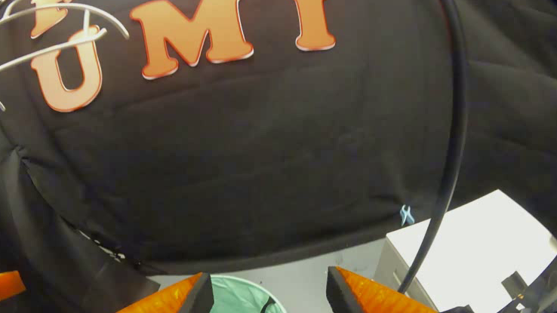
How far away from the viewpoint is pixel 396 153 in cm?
106.2

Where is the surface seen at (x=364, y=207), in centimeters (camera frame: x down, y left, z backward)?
(28.8, -44.6, -116.9)

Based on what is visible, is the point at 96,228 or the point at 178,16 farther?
the point at 96,228

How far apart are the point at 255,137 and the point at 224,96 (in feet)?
0.670

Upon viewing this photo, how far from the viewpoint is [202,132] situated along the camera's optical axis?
0.806 metres

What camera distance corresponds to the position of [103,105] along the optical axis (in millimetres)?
647

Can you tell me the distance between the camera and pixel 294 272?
45.85 inches

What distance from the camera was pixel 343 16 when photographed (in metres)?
0.742

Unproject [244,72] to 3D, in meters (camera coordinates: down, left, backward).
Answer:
(-0.320, 0.110, -0.760)

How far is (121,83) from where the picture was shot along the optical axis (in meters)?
0.637

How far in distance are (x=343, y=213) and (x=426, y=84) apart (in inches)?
32.42

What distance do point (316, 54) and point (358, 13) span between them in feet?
0.929

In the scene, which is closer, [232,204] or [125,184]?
[125,184]

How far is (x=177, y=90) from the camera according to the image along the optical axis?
0.717 metres

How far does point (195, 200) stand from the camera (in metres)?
0.915

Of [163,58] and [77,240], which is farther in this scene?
[77,240]

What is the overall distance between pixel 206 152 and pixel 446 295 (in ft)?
2.921

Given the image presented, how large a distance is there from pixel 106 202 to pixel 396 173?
4.465ft

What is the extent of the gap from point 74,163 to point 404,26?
149.4 cm

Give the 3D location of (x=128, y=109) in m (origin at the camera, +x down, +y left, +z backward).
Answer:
(-0.189, 0.496, -0.685)

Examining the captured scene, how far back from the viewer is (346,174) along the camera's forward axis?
1044 millimetres
